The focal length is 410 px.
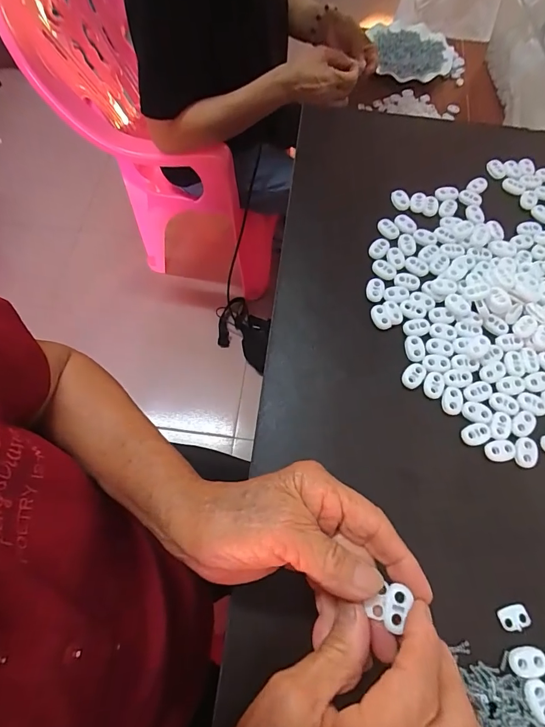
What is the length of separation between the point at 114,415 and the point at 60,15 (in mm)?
1021

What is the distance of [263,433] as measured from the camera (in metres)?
0.32

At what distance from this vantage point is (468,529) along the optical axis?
288 mm

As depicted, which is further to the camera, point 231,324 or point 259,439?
point 231,324

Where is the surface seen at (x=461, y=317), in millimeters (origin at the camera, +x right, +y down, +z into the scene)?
(161, -40, 346)

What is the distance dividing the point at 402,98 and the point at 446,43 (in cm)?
18.5

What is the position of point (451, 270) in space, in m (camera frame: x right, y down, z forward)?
(0.157, -0.082, 0.357)

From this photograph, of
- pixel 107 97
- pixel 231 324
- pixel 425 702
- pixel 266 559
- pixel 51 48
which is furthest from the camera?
pixel 231 324

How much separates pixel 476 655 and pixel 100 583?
0.24m

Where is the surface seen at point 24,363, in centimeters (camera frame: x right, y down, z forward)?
(-17.3, 0.0, 28.3)

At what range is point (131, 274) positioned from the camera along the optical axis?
1267 millimetres

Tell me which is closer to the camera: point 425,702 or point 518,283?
point 425,702

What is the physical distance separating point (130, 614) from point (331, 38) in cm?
103.9

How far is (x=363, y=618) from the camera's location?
0.21 meters

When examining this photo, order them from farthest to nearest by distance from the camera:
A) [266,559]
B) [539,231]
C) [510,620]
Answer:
1. [539,231]
2. [510,620]
3. [266,559]

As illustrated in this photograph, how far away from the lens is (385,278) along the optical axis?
14.31 inches

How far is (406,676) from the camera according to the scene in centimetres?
17.1

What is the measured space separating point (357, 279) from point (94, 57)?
3.159 feet

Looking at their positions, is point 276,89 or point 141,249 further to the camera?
point 141,249

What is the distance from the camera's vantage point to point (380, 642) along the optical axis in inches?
8.17

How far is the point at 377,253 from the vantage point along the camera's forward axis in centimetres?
37.2

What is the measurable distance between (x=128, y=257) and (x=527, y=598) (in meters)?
1.27

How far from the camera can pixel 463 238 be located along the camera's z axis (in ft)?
1.24
